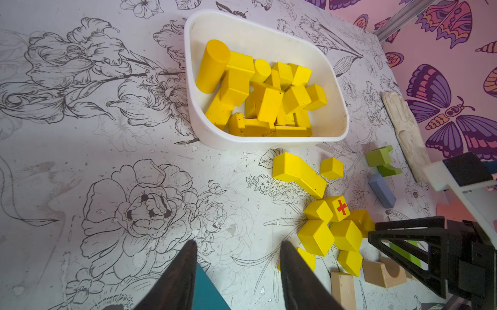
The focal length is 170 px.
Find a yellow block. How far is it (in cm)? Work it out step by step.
Pixel: (216, 53)
Edges: (204, 92), (221, 42)
Size in pixels = sqrt((221 - 204)^2 + (92 - 42)^2) = 53 px
Physical size ≈ 6.4 cm
Depth = focal length * physical size / size in pixels = 170 * 6.4 / 53 = 20.5 cm
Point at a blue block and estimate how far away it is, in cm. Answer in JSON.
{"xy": [378, 184], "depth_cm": 33.9}
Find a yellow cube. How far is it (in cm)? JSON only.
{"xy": [314, 235], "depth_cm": 22.4}
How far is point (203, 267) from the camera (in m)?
0.19
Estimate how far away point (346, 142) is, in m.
0.36
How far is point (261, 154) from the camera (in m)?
0.26
